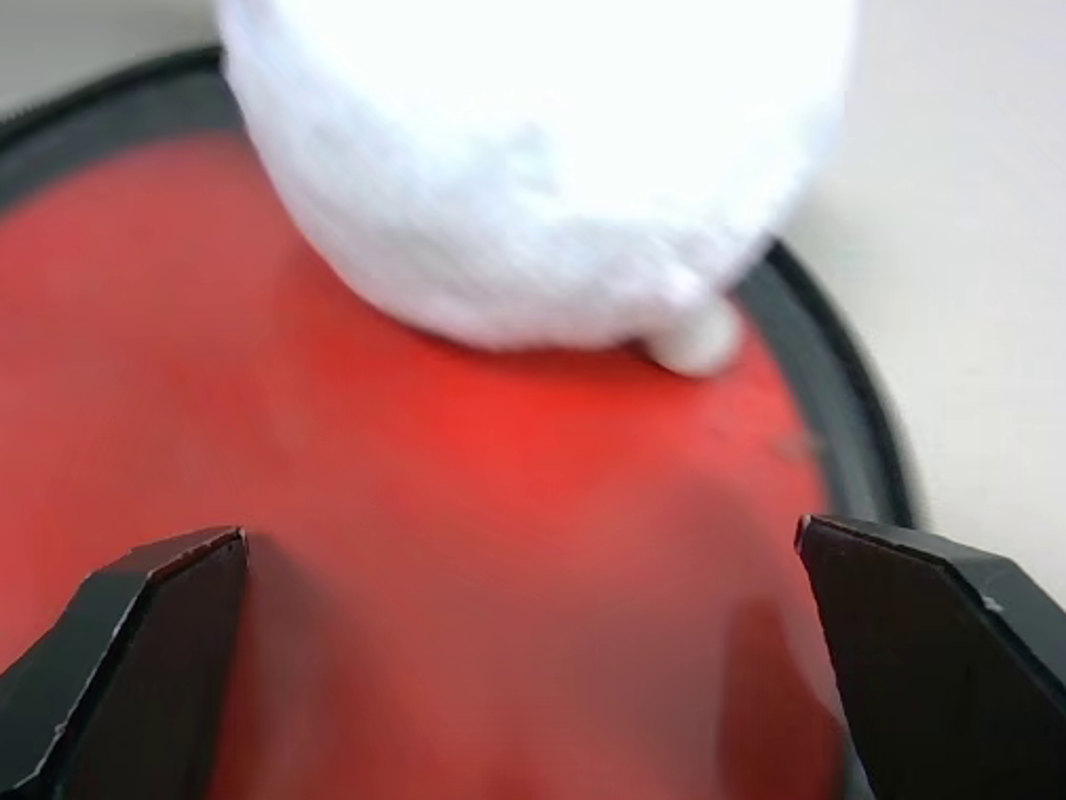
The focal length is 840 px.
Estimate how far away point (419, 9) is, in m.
0.09
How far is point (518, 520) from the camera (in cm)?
11.2
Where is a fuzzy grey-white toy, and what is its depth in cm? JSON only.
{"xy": [539, 150], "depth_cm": 9.5}
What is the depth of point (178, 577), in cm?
8.1
